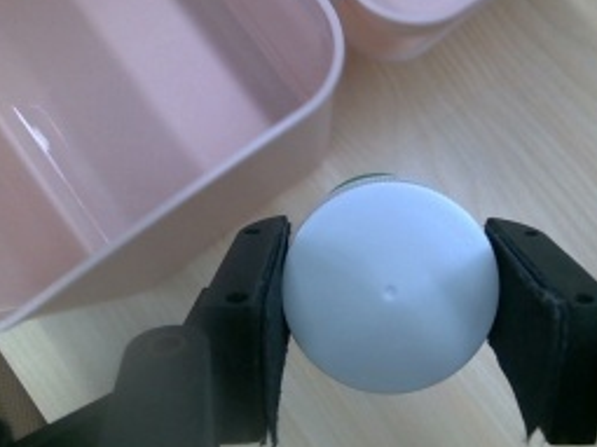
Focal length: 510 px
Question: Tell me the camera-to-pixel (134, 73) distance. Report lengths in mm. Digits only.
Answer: 293

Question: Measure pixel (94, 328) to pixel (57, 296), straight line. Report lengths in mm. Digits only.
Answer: 134

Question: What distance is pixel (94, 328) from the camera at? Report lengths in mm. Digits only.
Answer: 288

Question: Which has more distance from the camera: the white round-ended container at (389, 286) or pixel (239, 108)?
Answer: pixel (239, 108)

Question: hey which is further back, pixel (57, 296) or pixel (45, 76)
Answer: pixel (45, 76)

